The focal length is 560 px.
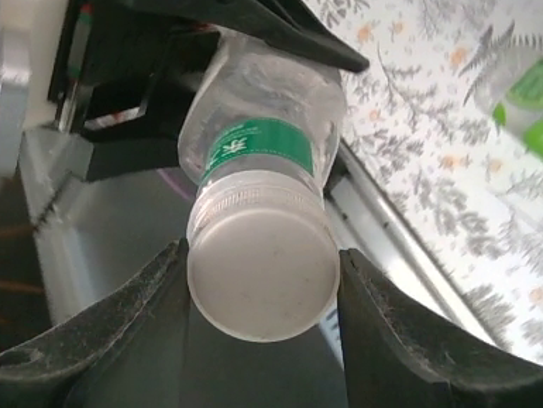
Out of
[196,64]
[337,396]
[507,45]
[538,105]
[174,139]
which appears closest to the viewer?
[174,139]

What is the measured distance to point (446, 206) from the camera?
0.474m

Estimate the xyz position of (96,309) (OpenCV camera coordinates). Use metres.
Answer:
(-0.031, 0.019, 0.098)

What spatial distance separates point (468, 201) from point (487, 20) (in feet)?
0.523

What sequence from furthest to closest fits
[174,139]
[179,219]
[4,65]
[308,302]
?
1. [179,219]
2. [174,139]
3. [4,65]
4. [308,302]

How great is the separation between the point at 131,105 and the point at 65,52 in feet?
0.160

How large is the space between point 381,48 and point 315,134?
1.267ft

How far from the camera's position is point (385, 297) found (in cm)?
10.5

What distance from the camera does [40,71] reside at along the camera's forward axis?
21.4cm

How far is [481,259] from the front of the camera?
445 millimetres

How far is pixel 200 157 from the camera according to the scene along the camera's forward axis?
214 millimetres

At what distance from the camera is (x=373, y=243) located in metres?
0.521

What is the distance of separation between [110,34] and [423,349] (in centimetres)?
18.5

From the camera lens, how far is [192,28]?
0.264m

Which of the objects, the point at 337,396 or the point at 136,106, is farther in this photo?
the point at 337,396

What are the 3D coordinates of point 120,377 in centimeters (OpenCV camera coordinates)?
(-2.2, 2.5, 8.0)

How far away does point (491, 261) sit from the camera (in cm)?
43.9

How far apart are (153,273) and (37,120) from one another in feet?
0.455

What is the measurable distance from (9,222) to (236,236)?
9.279 ft

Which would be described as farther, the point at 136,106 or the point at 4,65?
the point at 136,106

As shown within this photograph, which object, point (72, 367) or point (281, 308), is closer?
point (72, 367)

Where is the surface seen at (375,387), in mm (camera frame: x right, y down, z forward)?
(19, 33, 100)

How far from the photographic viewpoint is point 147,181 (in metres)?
0.816
